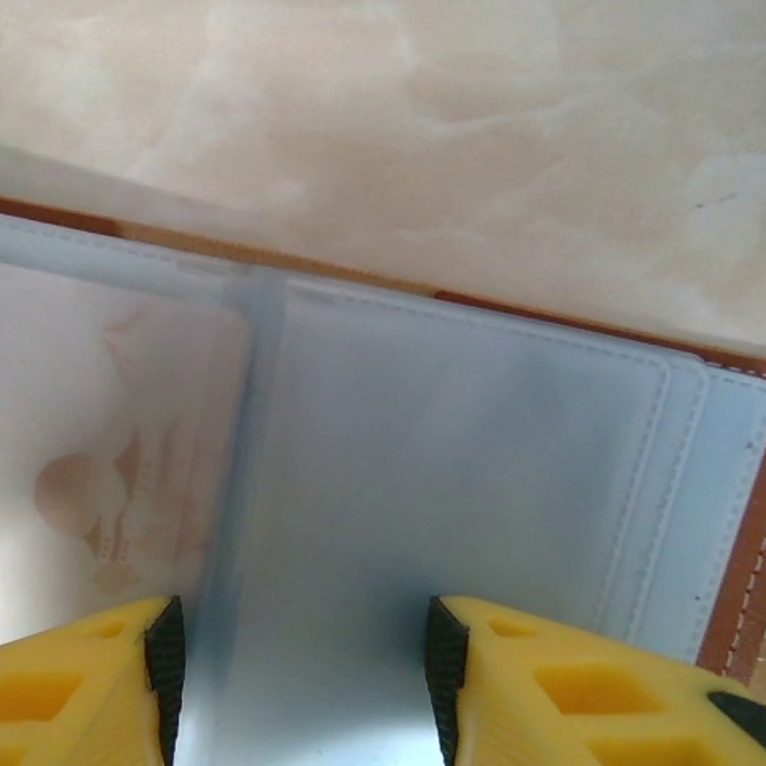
**Question:** How far should the fingers shift up or down, in the wrist frame, to be in line with the blossom-printed card at (18, 431)? Answer in a sentence.
**Answer:** According to the wrist camera, the blossom-printed card at (18, 431) sits relative to the claw's center line at 3.0 centimetres up.

**Question:** My fingers vs the blossom-printed card at (18, 431): how far apart, left to right? Answer in a sentence.
**Answer:** The sideways correction needed to align the end effector with the blossom-printed card at (18, 431) is 4.0 centimetres to the left.

**Question:** What is the remaining forward travel for the fingers to reach the blossom-printed card at (18, 431)? Answer in a sentence.
**Answer:** In the pointing direction, the distance still to close between the jaws and the blossom-printed card at (18, 431) is 0.6 centimetres.

